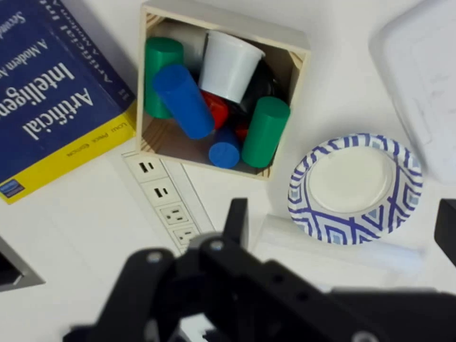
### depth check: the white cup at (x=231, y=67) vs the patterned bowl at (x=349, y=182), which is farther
That's the patterned bowl.

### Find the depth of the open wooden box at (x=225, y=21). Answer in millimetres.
Looks like 280 mm.

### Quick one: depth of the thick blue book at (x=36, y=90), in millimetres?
Maybe 309 mm.

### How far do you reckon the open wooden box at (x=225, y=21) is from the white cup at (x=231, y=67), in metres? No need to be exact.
Straight line: 0.04 m.

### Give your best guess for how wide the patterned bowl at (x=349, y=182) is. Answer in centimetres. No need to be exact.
Somewhere near 15 cm.

